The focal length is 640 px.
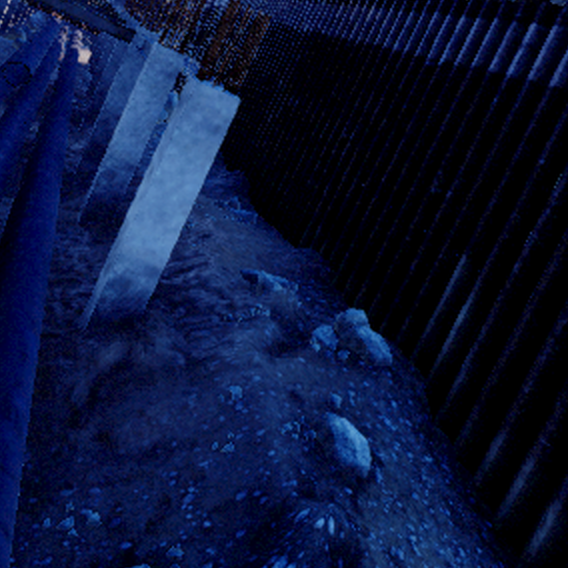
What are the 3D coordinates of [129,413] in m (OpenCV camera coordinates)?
(-1.72, 1.34, 7.64)

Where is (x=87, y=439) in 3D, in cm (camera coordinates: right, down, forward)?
(-209, 155, 737)

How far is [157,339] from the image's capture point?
28.0 feet

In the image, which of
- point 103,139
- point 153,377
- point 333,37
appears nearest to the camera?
point 153,377

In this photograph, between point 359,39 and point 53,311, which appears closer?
point 53,311

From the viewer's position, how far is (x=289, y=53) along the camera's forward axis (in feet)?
60.6

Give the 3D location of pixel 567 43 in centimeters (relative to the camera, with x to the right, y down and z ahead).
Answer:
(405, -343, 853)

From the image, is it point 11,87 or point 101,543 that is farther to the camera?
point 11,87

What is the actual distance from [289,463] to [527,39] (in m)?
6.87

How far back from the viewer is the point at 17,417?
5553mm

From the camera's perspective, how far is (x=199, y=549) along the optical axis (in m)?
6.38

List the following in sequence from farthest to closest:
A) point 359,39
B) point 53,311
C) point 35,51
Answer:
point 35,51 > point 359,39 > point 53,311

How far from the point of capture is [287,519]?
6.39 metres

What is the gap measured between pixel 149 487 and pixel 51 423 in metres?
1.34

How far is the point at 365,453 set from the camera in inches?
291

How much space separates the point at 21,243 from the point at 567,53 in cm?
772

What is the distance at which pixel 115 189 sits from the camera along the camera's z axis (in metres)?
12.9

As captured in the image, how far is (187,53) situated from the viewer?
1320 inches

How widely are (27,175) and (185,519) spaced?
7.06 meters

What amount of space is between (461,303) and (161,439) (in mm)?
4487

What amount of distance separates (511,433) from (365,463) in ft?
6.10

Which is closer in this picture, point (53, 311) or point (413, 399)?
point (413, 399)

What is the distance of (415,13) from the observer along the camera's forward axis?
12.4 metres
